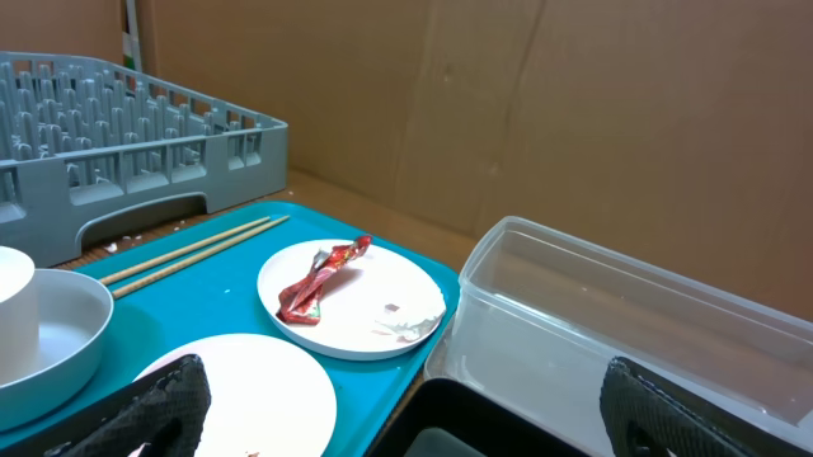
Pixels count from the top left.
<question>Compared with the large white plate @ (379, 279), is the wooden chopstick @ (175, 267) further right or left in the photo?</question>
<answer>left</answer>
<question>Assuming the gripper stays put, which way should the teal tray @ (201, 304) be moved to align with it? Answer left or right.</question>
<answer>right</answer>
